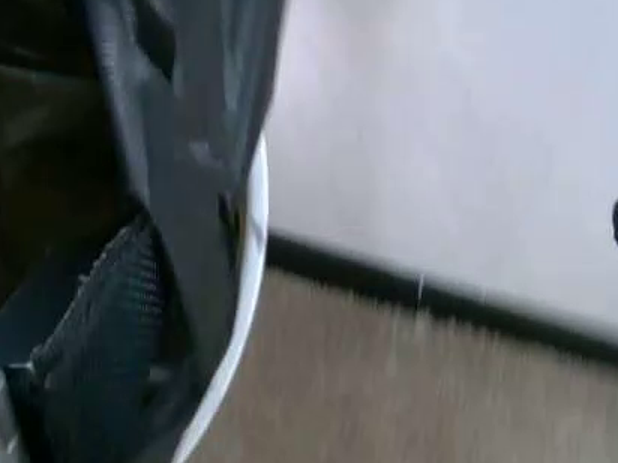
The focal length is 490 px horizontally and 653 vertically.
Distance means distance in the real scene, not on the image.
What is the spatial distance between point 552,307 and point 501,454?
0.144 meters

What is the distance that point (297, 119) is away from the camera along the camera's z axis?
20.66 inches

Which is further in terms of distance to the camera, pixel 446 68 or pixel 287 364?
pixel 287 364

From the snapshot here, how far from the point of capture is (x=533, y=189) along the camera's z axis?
0.488 meters

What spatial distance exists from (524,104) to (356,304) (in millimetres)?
283

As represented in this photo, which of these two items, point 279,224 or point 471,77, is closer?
point 471,77

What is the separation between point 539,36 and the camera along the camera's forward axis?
1.307ft

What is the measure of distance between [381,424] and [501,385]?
6.08 inches

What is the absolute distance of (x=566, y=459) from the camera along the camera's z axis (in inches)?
21.41

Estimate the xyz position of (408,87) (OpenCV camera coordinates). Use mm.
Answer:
(97, -105, 464)

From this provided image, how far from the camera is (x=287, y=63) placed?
488 millimetres

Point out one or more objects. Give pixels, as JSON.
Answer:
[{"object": "bag", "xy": [183, 56]}]

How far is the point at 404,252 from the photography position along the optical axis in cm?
59.2

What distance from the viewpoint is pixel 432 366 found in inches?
23.27

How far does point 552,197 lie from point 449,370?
0.201m

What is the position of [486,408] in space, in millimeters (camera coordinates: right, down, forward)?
(208, 154, 568)

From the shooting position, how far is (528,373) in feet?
1.944
